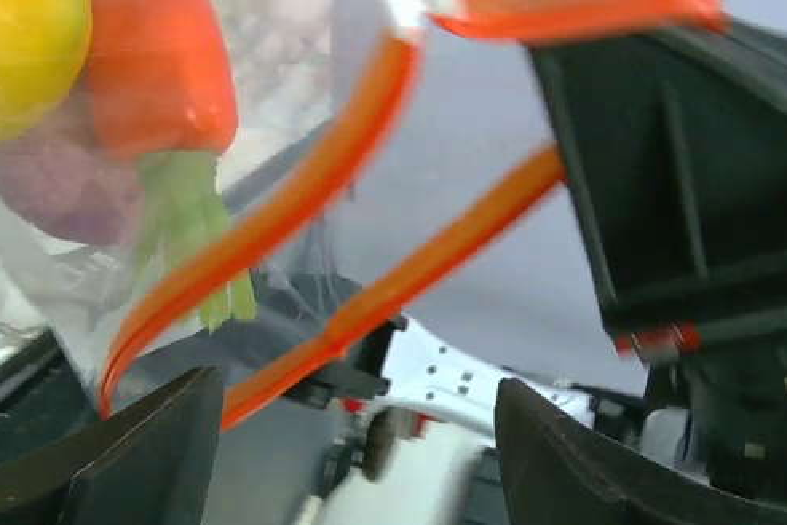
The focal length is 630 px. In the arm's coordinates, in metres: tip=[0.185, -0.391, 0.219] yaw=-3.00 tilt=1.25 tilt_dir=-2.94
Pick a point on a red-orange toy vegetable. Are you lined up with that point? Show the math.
Red-orange toy vegetable: pixel (160, 75)
Going straight down, the gripper lands at: (144, 336)
Offset right in the picture ≈ 0.040 m
Offset up in the picture ≈ 0.052 m
Picture right, in the arm's axes = (cos(yaw), sin(yaw)) = (cos(-3.00), sin(-3.00)) = (-0.990, -0.141)
Picture up, in the arm's axes = (-sin(yaw), cos(yaw)) = (0.141, -0.990)
Move = offset right × picture right + offset up × picture up = 0.040 × (-0.990, -0.141) + 0.052 × (0.141, -0.990) = (-0.032, -0.057) m
New position = tip + move = (0.185, -0.391) + (-0.032, -0.057) = (0.153, -0.448) m
Length of the move = √((-0.032)² + (-0.057)²) = 0.065 m
Lined up (within 0.02 m)? 0.065 ≥ 0.02, so no
